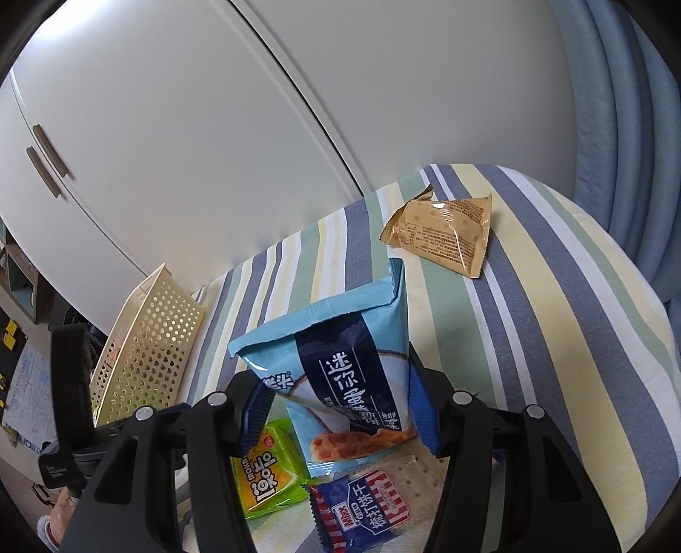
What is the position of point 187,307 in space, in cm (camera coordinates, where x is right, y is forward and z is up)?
(-22.9, 34.7, -4.1)

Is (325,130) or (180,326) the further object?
(180,326)

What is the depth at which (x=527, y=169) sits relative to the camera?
304 millimetres

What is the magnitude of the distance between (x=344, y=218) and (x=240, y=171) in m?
0.158

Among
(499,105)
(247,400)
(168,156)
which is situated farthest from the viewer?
(168,156)

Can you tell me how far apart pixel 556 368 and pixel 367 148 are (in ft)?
1.015

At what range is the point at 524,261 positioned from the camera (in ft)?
0.570

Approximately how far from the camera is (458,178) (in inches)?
11.03

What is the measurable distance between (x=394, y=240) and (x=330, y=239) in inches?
4.03

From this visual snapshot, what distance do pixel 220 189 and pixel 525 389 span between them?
1.326 feet

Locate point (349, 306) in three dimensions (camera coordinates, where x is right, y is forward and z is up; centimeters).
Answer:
(0.3, 9.0, -0.9)

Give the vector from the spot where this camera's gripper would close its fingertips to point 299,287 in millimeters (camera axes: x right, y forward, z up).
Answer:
(-46, 170, 29)

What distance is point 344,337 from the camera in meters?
0.088

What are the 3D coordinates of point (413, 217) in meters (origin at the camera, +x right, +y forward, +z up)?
(0.068, 0.226, 0.057)

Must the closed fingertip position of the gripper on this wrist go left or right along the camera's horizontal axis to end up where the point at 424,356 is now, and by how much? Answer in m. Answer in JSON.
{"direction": "right", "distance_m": 0.060}

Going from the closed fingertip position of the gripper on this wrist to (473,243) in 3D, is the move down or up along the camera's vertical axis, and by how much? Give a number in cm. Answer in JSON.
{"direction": "up", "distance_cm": 6.7}

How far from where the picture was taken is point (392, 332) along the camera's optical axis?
0.291ft

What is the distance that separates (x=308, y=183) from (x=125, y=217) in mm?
333

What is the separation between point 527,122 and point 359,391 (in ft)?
1.360

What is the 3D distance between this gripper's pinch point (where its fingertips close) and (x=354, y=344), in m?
0.044

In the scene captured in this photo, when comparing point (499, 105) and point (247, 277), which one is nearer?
point (499, 105)

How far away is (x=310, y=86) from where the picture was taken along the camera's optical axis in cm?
24.4

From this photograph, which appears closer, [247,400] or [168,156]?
[247,400]

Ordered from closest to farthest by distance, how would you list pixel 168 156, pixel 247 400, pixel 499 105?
pixel 247 400 → pixel 499 105 → pixel 168 156

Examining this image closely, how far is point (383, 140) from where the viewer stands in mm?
295

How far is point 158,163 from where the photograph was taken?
0.286m

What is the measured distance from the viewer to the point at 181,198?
0.331 metres
